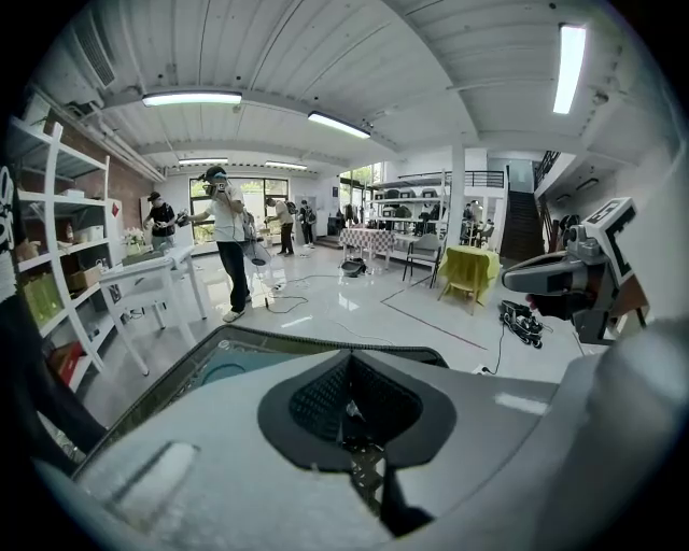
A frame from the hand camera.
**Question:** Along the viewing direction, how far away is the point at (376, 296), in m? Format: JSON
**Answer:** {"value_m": 2.066}

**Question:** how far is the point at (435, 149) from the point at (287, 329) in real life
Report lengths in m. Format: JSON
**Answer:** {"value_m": 4.167}

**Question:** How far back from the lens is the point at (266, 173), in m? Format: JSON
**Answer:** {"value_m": 4.531}

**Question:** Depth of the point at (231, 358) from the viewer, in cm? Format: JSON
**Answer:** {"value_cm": 23.0}

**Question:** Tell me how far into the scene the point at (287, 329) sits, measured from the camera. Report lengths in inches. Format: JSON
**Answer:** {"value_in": 54.4}

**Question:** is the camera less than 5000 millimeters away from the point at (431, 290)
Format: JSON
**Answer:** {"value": true}

